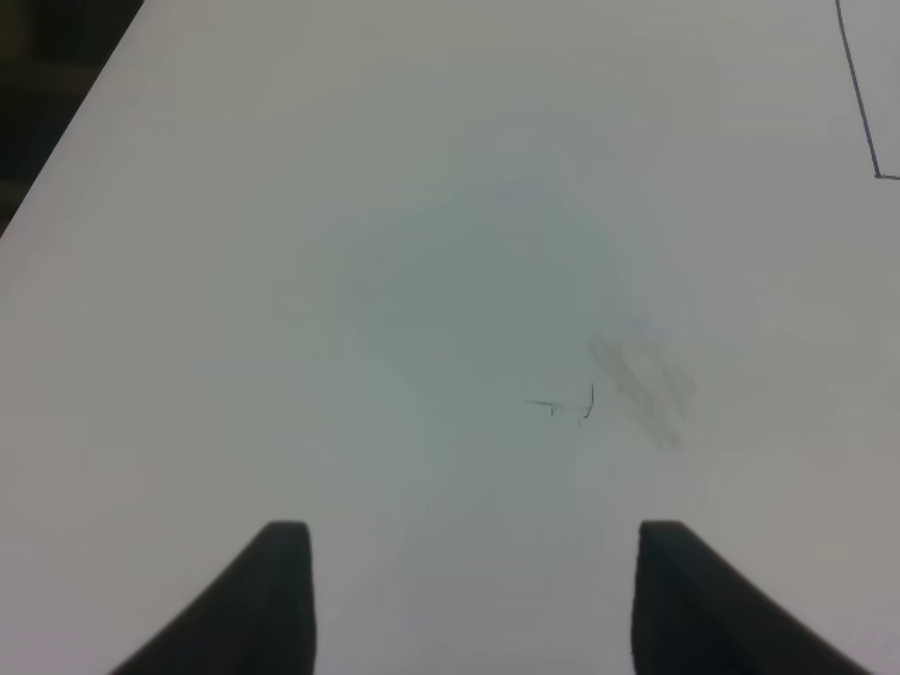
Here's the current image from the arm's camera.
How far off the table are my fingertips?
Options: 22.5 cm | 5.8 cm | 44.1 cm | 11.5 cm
22.5 cm
